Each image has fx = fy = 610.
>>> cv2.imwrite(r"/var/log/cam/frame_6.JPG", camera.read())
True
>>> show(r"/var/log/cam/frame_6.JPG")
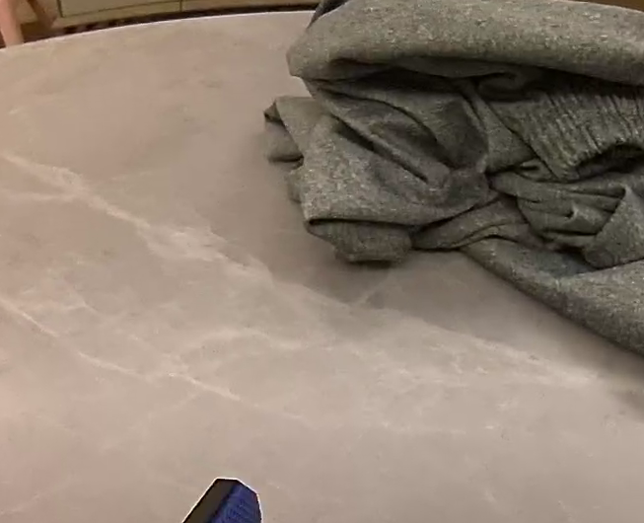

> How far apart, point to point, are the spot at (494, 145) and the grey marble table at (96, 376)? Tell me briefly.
Estimated: 216 mm.
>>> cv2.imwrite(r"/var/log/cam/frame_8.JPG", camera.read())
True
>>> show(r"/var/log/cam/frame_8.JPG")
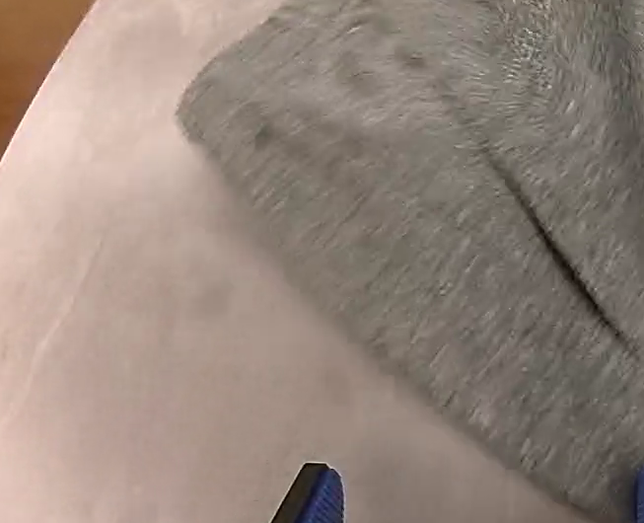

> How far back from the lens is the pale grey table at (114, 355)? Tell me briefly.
Around 194 mm.
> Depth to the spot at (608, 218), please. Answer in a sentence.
It's roughly 137 mm from the lens.
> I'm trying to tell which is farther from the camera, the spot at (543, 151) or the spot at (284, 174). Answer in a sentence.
It would be the spot at (284, 174).
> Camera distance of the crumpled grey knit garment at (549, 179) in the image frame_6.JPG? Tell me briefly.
Looks like 261 mm.
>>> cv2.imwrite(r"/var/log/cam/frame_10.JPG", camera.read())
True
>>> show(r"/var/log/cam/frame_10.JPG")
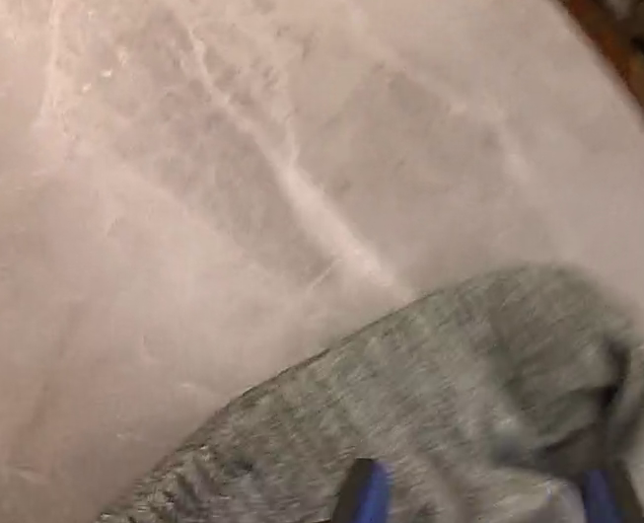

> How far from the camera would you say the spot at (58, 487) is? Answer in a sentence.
The camera is 127 mm from the spot at (58, 487).
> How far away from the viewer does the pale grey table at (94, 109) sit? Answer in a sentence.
I'd estimate 174 mm.
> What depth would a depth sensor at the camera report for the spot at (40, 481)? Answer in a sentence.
Its depth is about 126 mm.
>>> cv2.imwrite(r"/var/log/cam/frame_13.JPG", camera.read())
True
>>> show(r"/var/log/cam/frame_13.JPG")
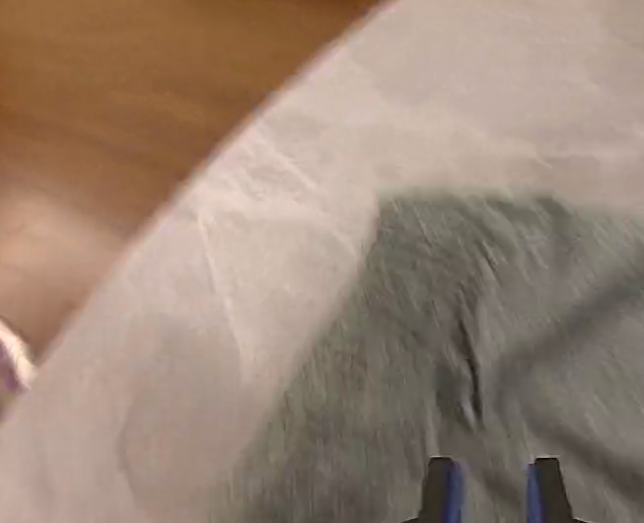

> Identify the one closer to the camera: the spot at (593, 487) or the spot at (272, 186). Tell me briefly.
Should be the spot at (593, 487).
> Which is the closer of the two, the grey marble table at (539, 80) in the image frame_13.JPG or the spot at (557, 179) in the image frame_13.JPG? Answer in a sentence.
Pretty sure it's the spot at (557, 179) in the image frame_13.JPG.
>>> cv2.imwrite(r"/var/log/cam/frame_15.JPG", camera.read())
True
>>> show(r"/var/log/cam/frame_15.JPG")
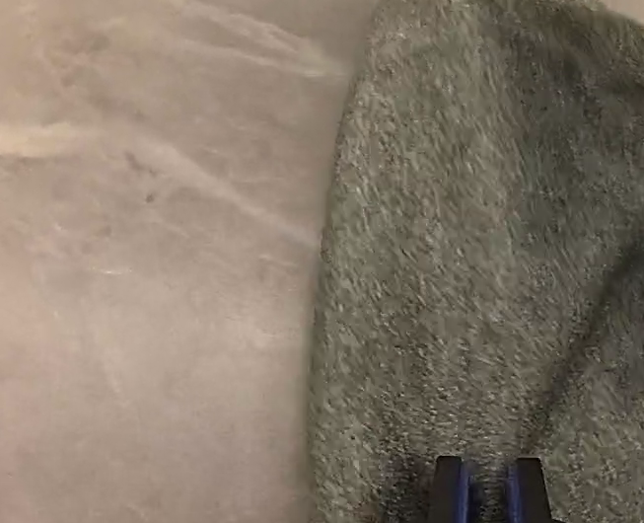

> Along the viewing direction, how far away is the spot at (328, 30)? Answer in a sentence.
Its depth is about 251 mm.
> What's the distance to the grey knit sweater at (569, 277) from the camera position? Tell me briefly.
Maybe 147 mm.
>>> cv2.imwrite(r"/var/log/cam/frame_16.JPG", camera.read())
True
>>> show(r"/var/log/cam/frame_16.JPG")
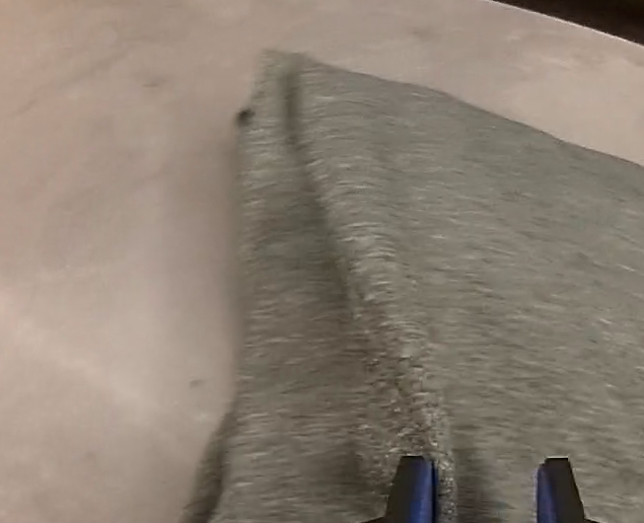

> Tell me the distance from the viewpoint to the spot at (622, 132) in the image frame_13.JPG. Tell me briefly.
Estimated at 272 mm.
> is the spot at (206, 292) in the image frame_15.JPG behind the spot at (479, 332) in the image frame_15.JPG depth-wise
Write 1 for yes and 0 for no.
1
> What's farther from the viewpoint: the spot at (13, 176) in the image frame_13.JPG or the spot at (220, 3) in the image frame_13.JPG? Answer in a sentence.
The spot at (220, 3) in the image frame_13.JPG is the more distant one.
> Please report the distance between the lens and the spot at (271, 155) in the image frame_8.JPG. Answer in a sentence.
The depth is 188 mm.
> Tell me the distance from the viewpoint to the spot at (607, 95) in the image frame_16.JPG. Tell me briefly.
Depth: 347 mm.
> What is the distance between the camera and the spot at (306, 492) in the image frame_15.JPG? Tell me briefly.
Roughly 132 mm.
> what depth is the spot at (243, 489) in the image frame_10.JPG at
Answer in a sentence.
It's roughly 139 mm from the lens.
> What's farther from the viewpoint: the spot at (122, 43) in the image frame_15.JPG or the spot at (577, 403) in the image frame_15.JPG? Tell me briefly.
the spot at (122, 43) in the image frame_15.JPG
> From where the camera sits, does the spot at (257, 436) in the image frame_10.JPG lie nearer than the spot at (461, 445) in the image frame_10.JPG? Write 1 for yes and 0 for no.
1
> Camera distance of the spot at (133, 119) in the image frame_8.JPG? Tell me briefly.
Estimated at 238 mm.
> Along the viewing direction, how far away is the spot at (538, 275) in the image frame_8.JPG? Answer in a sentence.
The camera is 142 mm from the spot at (538, 275) in the image frame_8.JPG.
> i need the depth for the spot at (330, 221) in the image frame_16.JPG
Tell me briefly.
188 mm or so.
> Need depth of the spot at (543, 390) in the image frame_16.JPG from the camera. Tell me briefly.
About 161 mm from the camera.
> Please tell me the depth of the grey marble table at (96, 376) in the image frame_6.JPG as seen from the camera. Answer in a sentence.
Its depth is about 277 mm.
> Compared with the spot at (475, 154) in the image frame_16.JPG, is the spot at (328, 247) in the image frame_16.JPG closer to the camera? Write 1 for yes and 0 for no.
1
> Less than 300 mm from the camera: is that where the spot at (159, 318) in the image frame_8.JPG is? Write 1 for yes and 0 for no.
1
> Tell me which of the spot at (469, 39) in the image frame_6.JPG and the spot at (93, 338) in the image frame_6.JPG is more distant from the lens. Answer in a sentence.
My answer is the spot at (93, 338) in the image frame_6.JPG.
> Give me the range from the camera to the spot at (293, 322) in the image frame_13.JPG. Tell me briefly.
About 223 mm.
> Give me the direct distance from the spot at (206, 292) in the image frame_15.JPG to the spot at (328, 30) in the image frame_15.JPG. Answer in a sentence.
It comes to 143 mm.
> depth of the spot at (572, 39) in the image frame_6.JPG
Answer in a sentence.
I'd estimate 226 mm.
